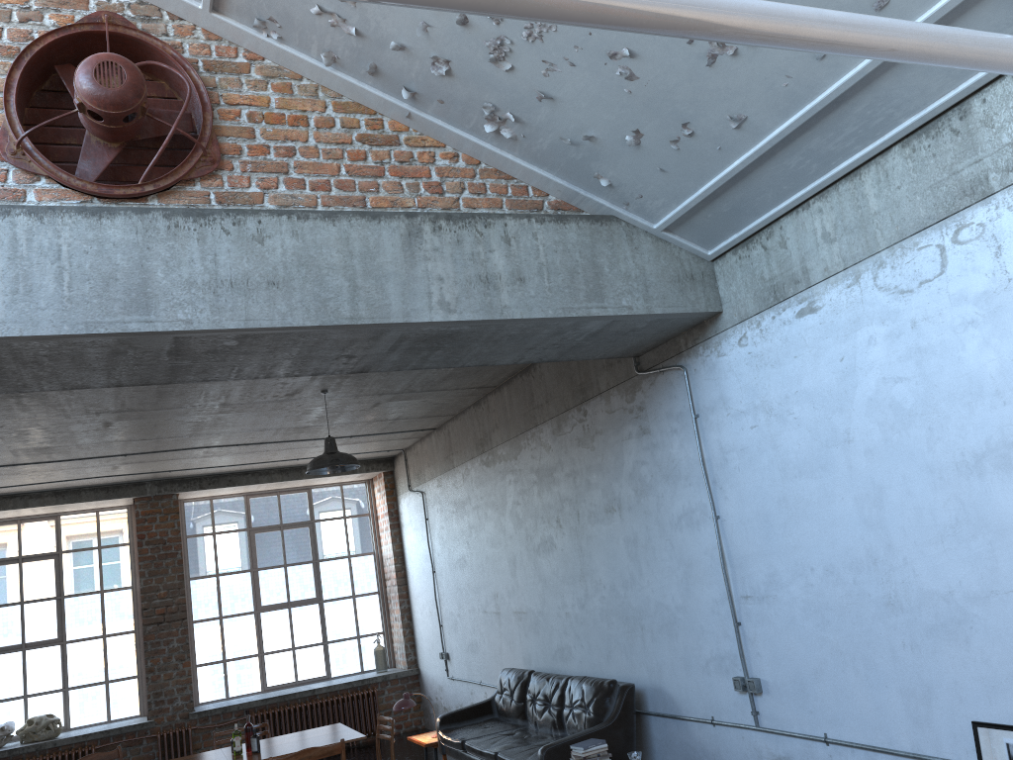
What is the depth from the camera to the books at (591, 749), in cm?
613.2
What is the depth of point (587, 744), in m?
6.131
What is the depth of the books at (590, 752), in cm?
613.7
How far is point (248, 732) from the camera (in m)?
7.154
